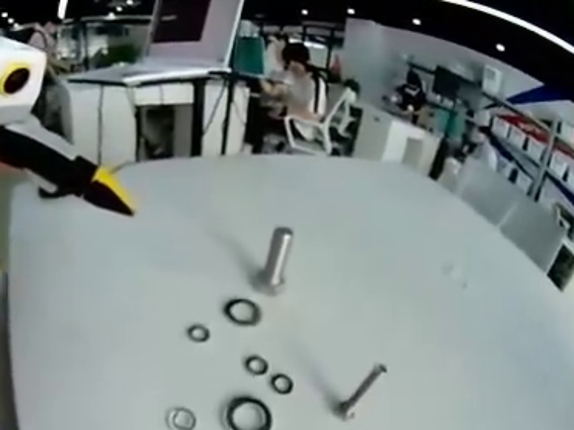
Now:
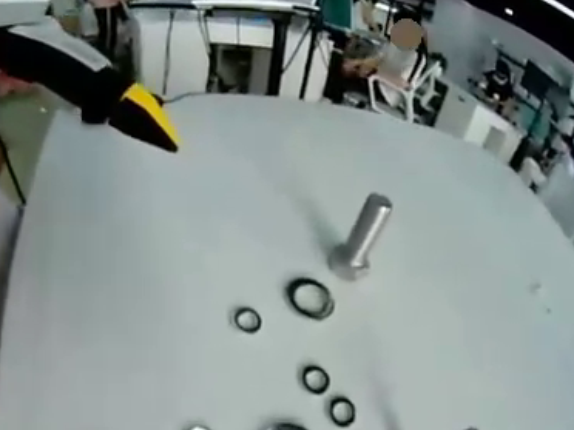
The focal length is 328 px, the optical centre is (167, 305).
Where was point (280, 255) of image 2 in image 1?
[213, 283]
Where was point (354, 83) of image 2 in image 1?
[272, 126]
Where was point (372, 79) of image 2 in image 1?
[288, 119]
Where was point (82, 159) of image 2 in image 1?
[47, 227]
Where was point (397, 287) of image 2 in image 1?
[312, 293]
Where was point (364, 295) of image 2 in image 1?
[286, 303]
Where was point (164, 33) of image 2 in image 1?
[95, 104]
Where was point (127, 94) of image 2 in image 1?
[96, 177]
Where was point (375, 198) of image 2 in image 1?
[280, 230]
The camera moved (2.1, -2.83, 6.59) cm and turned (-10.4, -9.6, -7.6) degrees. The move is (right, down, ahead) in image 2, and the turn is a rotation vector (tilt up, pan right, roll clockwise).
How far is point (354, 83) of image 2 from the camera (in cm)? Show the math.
Same point in image 1: (272, 126)
Lens distortion: too large to triangulate
Depth by eye ≈ 146.3 cm
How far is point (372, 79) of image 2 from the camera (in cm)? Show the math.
Same point in image 1: (288, 119)
Lens distortion: too large to triangulate
Depth by eye ≈ 127.4 cm
